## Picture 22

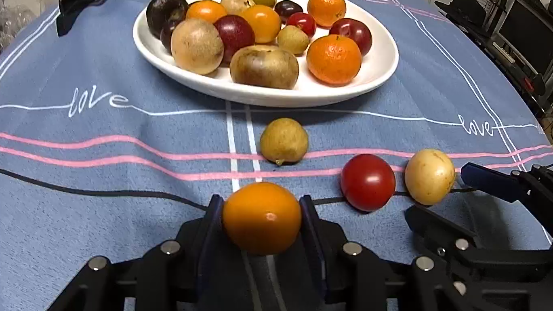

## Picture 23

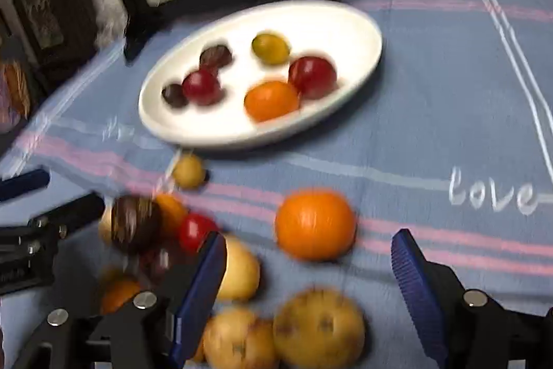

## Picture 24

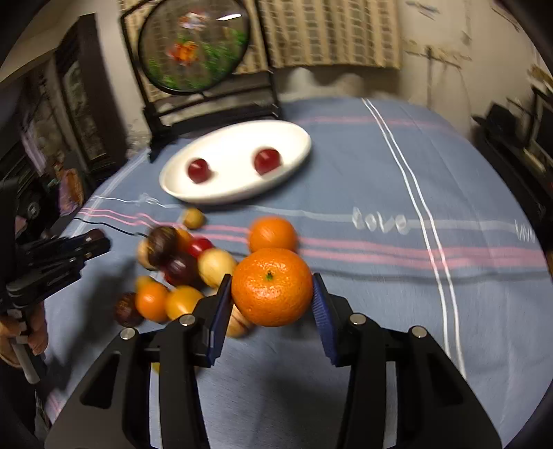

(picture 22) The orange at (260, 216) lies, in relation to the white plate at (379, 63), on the left side of it in the image.
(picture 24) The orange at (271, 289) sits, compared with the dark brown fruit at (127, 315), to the right in the photo.
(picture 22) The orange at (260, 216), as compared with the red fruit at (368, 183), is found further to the left in the image.
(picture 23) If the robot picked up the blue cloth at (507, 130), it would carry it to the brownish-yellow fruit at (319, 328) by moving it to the left in the frame.
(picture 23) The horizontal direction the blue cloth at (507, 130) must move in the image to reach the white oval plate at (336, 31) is left.
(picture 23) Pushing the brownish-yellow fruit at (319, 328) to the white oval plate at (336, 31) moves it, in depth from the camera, farther
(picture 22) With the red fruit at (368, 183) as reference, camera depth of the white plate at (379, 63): farther.
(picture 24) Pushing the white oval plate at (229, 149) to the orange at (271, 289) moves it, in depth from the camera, closer
